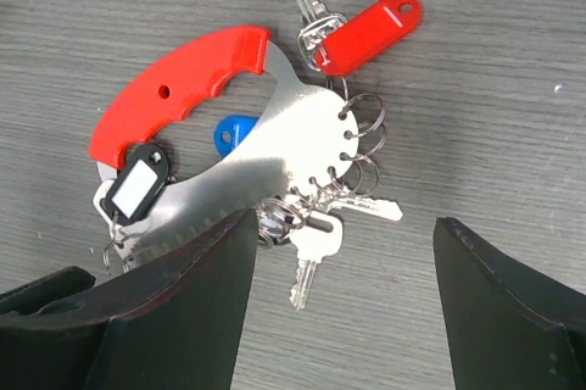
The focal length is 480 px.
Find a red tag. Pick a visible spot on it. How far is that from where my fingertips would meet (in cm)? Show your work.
Where the fingertips would meet: pixel (342, 227), depth ≈ 14.9 cm
Red tag: pixel (367, 31), depth ≈ 19.3 cm
Ahead = object depth - fingertip depth = 19.3 - 14.9 = 4.4 cm
Right of the fingertips ≈ 0.9 cm
Down from the fingertips ≈ -7.4 cm
Total distance = sqrt(ahead^2 + right^2 + down^2) = sqrt(4.4^2 + 0.9^2 + (-7.4)^2) = 8.7 cm
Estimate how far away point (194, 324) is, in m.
0.095
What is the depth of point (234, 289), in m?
0.127
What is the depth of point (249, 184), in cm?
22.3
